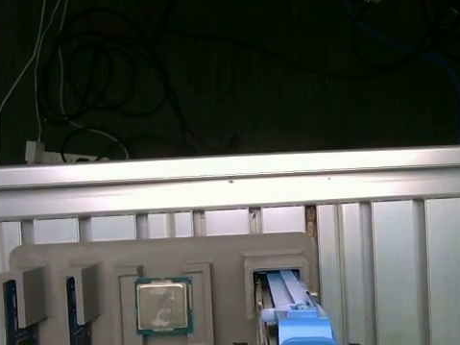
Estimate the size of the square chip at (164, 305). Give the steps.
Physical span ≈ 3.6 cm
Edges: (164, 278), (164, 332)
Span in the image = 332 - 278 = 54 px
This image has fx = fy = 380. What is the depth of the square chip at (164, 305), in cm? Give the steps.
Distance = focal length * physical span / span in the image = 380 * 3.6 / 54 = 25.3 cm
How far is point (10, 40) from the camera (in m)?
1.080
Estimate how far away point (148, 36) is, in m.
1.085
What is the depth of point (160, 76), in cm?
108.9
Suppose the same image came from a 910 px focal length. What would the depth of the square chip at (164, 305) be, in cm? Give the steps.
Distance = focal length * physical span / span in the image = 910 * 3.6 / 54 = 60.7 cm
